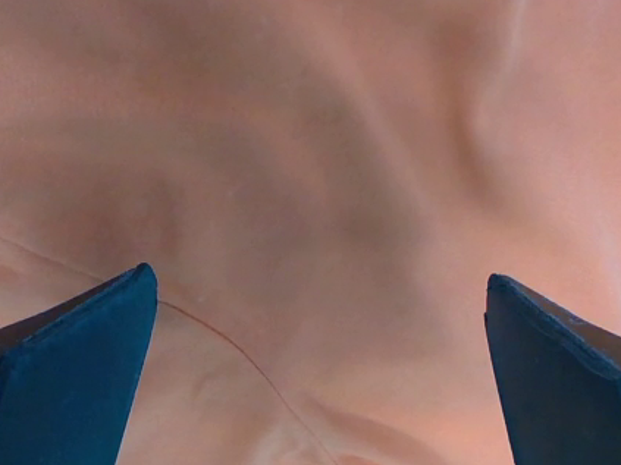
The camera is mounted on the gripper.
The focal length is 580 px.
the pink garment at (x=332, y=91) side-to-side offset: right by 0.003 metres
gripper advance to level with the pink garment at (x=332, y=91): 0.051 metres
